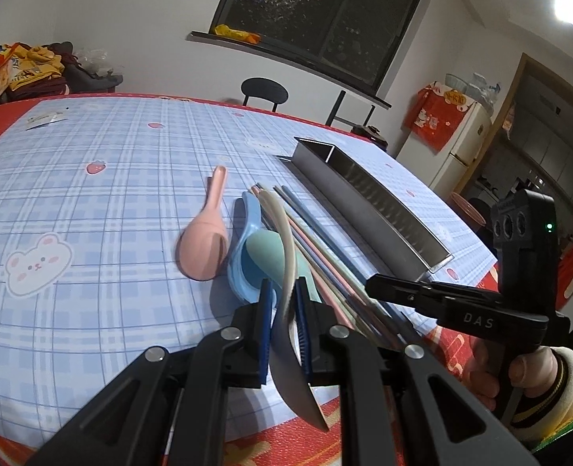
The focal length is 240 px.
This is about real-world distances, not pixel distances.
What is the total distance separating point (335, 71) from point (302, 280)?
1.77 metres

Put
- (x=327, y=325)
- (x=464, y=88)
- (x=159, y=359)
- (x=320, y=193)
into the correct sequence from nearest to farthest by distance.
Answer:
(x=159, y=359) < (x=327, y=325) < (x=320, y=193) < (x=464, y=88)

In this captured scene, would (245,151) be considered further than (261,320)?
Yes

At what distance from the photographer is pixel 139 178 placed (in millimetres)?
221

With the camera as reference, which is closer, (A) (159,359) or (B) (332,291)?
(A) (159,359)

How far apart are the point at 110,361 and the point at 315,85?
162.8 centimetres

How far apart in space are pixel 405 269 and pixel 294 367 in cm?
19.9

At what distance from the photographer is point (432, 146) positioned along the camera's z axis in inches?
63.69

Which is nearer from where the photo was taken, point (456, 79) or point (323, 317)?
point (323, 317)

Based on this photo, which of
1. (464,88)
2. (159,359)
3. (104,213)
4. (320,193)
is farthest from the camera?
(464,88)

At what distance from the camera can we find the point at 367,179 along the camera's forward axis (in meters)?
0.37

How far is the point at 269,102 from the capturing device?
1264 millimetres

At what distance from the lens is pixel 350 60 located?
141.4cm

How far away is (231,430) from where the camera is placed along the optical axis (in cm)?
9.8

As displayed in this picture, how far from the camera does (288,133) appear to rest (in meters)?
0.52

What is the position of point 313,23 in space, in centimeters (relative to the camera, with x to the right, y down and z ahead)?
(18.0, -131.6, 110.9)

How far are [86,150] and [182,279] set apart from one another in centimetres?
23.3

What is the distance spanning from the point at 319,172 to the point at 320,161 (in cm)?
1.6

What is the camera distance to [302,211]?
0.924 feet

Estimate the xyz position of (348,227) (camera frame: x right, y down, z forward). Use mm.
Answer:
(77, -6, 297)

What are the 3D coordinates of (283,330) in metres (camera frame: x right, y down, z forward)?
(-0.001, 0.044, 0.104)

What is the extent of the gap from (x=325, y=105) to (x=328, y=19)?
0.64 m

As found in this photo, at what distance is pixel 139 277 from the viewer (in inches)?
5.74
